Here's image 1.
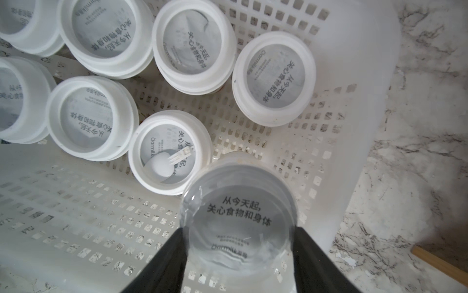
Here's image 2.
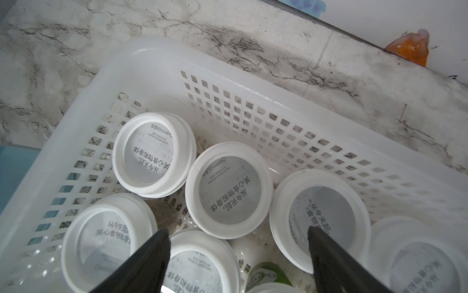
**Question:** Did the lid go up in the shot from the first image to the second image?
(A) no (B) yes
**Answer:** (A) no

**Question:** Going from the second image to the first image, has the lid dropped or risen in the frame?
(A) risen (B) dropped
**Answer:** (A) risen

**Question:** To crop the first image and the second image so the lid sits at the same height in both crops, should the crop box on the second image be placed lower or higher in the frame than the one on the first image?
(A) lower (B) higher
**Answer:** (A) lower

